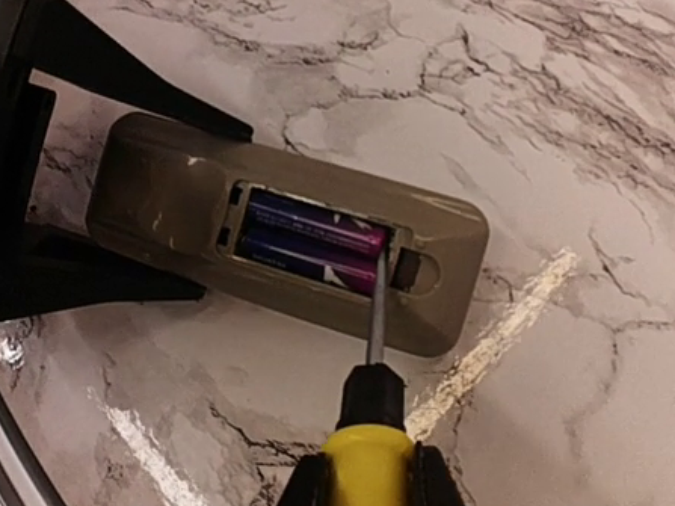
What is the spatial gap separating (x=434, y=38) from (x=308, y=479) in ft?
0.654

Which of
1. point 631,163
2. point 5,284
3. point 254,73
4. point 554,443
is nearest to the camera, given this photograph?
point 5,284

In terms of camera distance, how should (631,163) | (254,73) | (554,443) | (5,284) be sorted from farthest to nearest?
(254,73)
(631,163)
(554,443)
(5,284)

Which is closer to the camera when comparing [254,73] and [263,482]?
[263,482]

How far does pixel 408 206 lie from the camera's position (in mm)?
149

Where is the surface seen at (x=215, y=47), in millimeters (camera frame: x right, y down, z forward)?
(-58, -96, 228)

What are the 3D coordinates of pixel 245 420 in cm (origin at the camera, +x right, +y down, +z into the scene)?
(-3.0, 5.4, 16.1)

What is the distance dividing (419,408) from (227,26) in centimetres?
19.3

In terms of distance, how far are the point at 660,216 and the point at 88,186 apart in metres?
0.234

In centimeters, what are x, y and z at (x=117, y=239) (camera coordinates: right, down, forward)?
(-7.3, -0.4, 16.2)

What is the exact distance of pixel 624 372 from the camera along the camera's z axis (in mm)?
156

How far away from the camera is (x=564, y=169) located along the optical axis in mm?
189

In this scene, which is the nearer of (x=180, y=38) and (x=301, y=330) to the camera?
(x=301, y=330)

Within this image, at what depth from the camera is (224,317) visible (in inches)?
6.91

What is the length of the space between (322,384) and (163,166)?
3.36 inches

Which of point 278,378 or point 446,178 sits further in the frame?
point 446,178

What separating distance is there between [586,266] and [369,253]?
0.274 ft

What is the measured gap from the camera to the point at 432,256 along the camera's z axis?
147 mm

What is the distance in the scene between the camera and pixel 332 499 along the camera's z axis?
0.083m

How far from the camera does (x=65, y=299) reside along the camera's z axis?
141mm

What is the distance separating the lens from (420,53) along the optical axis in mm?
217

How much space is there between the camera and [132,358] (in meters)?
0.171

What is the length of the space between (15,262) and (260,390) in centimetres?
8.5
